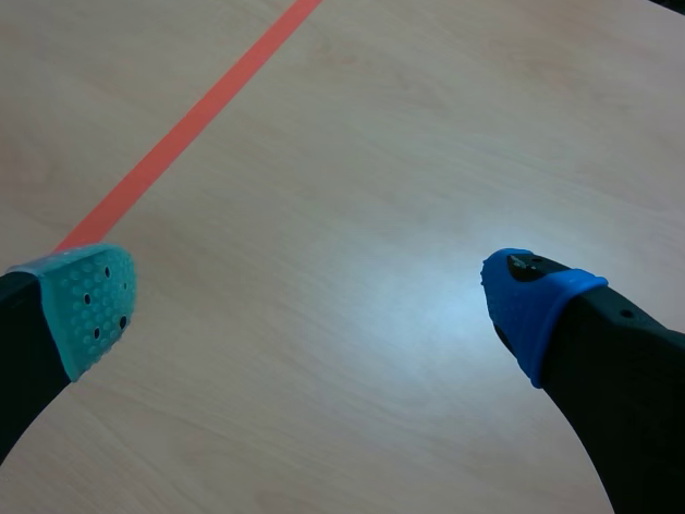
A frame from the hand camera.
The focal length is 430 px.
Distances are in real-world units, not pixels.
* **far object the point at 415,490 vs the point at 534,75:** The point at 534,75
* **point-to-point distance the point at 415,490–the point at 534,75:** 38.2 cm
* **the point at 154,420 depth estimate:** 25.2 cm
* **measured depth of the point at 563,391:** 8.7 cm
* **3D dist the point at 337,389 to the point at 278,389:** 3.7 cm
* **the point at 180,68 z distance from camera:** 36.3 cm
